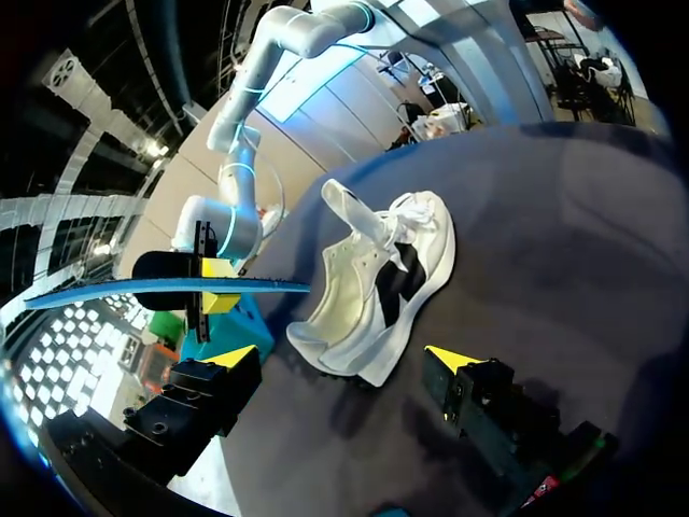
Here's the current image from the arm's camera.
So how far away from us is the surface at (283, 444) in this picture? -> 275 millimetres
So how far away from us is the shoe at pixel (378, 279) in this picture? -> 231 millimetres
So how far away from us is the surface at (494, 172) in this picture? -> 296 millimetres
